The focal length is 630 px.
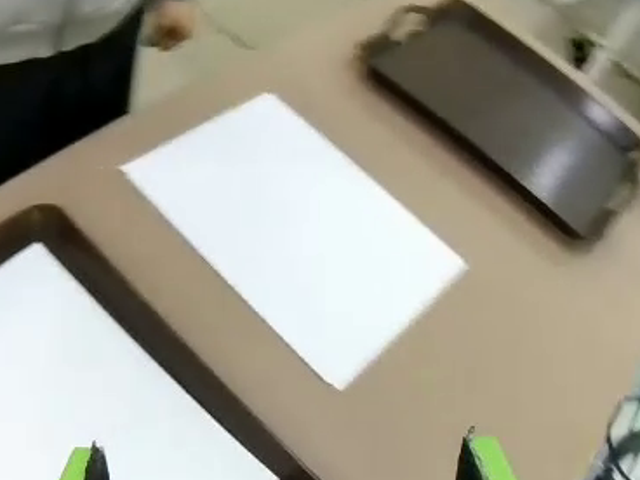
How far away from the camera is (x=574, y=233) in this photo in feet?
2.317

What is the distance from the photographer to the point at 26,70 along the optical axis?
67.9 cm

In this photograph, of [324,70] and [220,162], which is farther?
[324,70]

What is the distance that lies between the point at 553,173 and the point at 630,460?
394 millimetres

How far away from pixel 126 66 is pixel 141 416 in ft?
1.835

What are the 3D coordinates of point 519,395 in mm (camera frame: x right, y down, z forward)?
(197, 150, 582)

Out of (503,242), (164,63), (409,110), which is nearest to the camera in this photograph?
(503,242)

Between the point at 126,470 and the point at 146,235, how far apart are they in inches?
8.74

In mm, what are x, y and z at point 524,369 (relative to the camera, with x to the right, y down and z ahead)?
(207, 128, 601)

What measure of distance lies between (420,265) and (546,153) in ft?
0.963

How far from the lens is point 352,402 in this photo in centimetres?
53.1

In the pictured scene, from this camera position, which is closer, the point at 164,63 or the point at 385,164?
the point at 385,164

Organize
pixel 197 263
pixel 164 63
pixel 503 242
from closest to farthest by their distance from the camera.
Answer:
pixel 197 263, pixel 503 242, pixel 164 63

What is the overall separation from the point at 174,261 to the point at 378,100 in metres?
0.351

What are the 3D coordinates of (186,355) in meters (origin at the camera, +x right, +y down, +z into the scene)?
(-0.106, 0.092, 0.487)

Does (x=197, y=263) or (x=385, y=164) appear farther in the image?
(x=385, y=164)

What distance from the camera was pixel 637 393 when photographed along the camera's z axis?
0.792 m

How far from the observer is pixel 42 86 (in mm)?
715

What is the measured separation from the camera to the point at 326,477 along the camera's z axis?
0.484 m

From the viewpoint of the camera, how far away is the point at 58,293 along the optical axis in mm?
504

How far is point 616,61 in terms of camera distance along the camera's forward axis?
292.0cm

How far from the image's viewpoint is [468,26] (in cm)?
93.0

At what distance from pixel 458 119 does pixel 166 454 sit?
547mm
